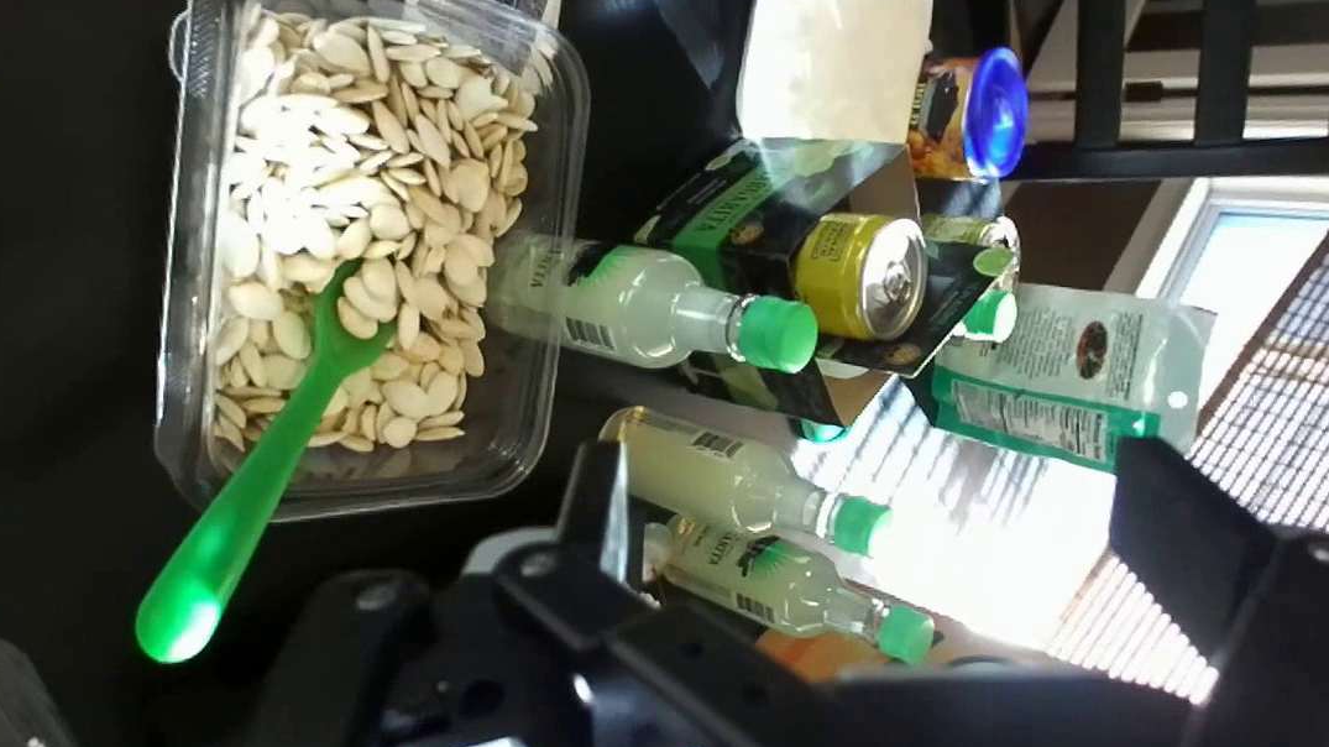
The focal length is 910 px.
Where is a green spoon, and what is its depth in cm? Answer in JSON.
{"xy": [177, 617], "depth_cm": 24.9}
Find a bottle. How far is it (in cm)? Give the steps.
Position in the image: (710, 475)
Edge pixels: (728, 529), (755, 440)
Span in pixels = sqrt((755 - 728)**2 + (529 - 440)**2) = 93 px
True span ~ 4.5 cm
Depth = focal length * true span / span in pixels = 910 * 4.5 / 93 = 44.0 cm
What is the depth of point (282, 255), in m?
0.30
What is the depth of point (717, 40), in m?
0.50
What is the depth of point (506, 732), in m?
0.12
